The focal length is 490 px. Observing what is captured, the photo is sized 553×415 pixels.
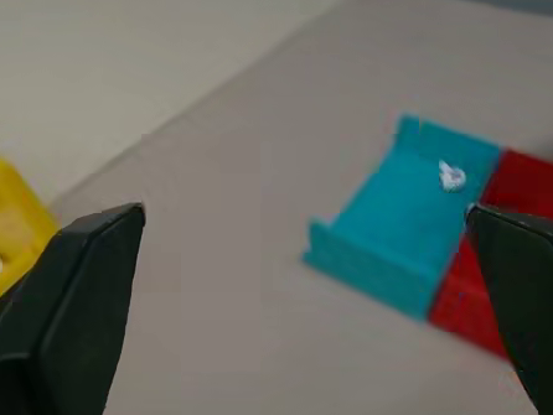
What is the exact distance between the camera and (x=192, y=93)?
426 millimetres

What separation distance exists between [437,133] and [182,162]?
0.596ft

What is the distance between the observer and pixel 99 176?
32.6cm

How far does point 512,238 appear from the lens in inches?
3.50

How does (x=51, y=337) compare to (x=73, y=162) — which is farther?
(x=73, y=162)

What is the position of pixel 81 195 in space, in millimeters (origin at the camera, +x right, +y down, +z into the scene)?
(-127, -8, 310)

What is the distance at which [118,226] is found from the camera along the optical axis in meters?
0.085

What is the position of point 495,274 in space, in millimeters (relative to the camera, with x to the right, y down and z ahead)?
(42, 13, 93)

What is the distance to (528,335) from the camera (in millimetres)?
82

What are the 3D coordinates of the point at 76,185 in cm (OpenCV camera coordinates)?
(-13.4, -1.5, 31.7)

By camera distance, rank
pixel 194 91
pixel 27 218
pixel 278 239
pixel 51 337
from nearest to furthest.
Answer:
1. pixel 51 337
2. pixel 27 218
3. pixel 278 239
4. pixel 194 91

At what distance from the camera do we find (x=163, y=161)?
34.4 cm

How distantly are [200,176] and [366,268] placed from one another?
140 mm

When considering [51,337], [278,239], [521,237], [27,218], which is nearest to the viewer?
[51,337]

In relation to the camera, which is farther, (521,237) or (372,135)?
(372,135)

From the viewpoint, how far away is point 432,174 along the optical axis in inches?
13.84

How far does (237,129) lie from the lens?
38.4 centimetres

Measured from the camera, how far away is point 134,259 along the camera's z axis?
0.094 m

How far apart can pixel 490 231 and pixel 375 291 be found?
0.163m

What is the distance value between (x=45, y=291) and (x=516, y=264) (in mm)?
78

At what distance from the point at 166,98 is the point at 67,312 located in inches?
14.76
